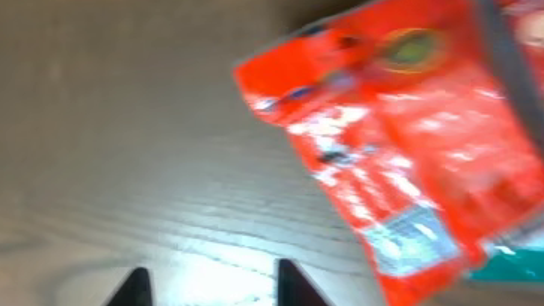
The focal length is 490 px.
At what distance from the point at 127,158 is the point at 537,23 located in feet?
0.812

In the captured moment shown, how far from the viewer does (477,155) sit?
0.815ft

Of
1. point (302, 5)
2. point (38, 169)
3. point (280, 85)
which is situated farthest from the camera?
point (38, 169)

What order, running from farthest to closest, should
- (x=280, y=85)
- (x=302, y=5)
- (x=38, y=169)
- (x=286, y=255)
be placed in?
(x=38, y=169) → (x=286, y=255) → (x=302, y=5) → (x=280, y=85)

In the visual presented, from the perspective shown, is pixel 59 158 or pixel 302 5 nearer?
pixel 302 5

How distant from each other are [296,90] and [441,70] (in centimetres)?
6.8

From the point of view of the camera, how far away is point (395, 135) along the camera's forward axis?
0.800ft

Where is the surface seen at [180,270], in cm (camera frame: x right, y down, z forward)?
(-6.3, 8.0, 32.9)

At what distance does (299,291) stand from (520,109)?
0.225 m

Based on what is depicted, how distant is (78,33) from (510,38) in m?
0.260

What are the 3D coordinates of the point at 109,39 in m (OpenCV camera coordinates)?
(-0.110, -0.077, 0.314)

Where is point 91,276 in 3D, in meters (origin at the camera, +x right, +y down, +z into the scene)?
(-0.131, 0.090, 0.341)

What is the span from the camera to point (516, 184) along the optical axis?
25.4 centimetres

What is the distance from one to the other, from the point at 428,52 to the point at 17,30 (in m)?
0.274

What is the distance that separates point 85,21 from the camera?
1.035ft

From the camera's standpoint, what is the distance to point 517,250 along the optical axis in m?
0.285

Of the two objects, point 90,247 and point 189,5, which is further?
point 90,247

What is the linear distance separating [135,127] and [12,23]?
0.122 meters

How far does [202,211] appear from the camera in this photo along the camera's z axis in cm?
32.0

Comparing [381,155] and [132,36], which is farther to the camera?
[132,36]

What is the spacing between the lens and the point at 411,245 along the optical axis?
10.10 inches

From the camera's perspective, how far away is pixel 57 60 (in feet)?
1.060

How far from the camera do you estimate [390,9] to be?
24.4cm
